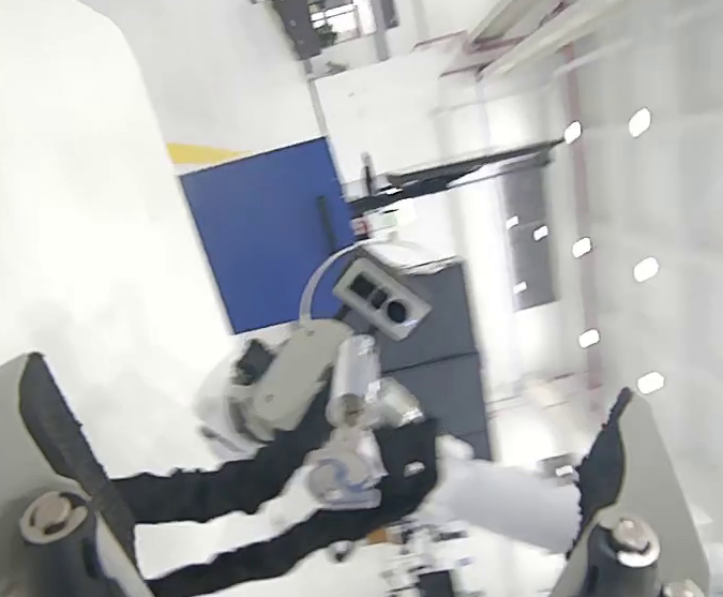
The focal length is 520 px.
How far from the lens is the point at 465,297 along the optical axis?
4.061m

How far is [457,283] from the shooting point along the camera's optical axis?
405.2cm

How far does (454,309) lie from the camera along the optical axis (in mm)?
4081

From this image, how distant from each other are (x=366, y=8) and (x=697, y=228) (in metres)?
4.677

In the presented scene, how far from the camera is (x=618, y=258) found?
20.663 ft

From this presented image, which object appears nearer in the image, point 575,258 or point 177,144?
point 177,144

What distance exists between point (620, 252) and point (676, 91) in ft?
5.944

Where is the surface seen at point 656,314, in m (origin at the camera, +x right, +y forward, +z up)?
(3.337, 5.808, -0.175)

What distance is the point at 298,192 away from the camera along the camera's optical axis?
4.087ft

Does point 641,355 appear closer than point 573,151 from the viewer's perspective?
Yes

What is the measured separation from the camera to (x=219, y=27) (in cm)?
441.4

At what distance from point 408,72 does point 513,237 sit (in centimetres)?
252.7

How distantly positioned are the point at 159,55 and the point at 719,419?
577.7 centimetres

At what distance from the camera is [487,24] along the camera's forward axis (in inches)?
273.94

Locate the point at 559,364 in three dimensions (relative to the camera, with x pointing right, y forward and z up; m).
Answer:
(2.780, 7.146, -0.924)

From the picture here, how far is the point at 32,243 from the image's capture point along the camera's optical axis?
38.6 centimetres

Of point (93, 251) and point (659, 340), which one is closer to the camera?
point (93, 251)
